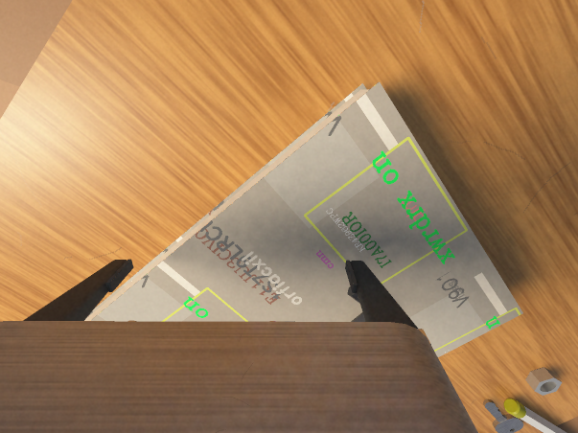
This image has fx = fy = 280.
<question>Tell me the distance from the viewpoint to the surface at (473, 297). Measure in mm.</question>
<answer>140 millimetres</answer>
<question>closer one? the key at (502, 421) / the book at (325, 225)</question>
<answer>the book</answer>
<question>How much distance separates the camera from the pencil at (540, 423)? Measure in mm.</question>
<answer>208 millimetres</answer>
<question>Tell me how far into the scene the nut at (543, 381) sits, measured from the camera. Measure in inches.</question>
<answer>7.5 inches</answer>
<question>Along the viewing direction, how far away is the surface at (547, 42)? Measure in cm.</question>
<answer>11.7 centimetres</answer>
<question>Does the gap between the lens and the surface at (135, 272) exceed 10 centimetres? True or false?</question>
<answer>true</answer>
